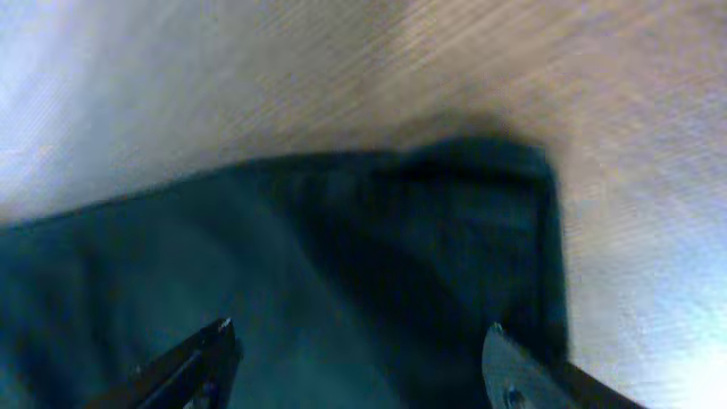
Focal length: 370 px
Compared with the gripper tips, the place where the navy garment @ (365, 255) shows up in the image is higher.
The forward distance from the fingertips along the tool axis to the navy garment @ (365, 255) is 1 inch.
